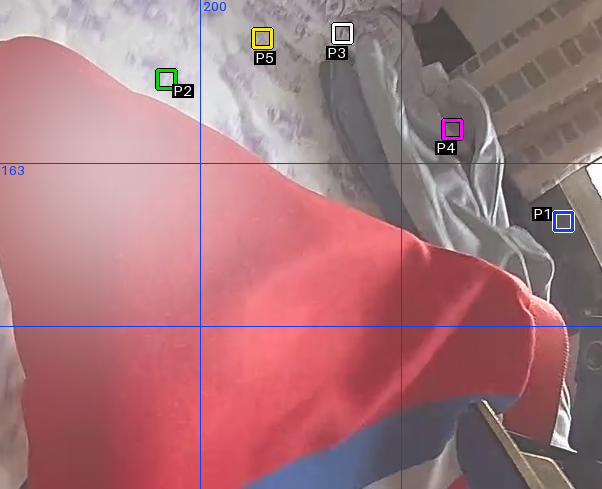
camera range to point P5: 21 inches.
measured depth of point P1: 35 inches.
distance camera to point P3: 30 inches.
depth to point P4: 26 inches.
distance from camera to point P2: 14 inches.
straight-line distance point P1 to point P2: 33 inches.
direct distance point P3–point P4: 11 inches.
